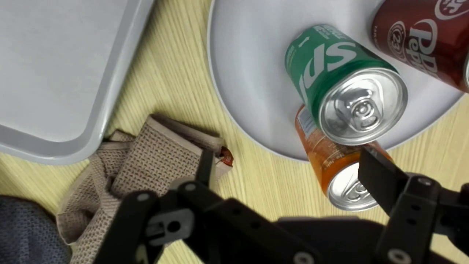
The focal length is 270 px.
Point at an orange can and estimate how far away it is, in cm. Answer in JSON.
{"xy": [334, 158], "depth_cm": 20.2}
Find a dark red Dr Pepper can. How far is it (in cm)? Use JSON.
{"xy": [419, 26], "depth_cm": 18.3}
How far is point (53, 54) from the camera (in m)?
0.236
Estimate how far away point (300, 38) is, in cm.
22.3
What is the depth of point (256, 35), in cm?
23.7
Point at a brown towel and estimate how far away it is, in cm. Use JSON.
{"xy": [136, 164], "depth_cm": 26.4}
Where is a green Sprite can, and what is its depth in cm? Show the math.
Pixel: (350, 86)
Edge pixels: (311, 114), (373, 53)
Apparent size = √((373 − 311)² + (114 − 53)²) = 87 px
True size ≈ 5.2 cm
Depth = focal length × true size / apparent size = 270 × 5.2 / 87 = 16.1 cm
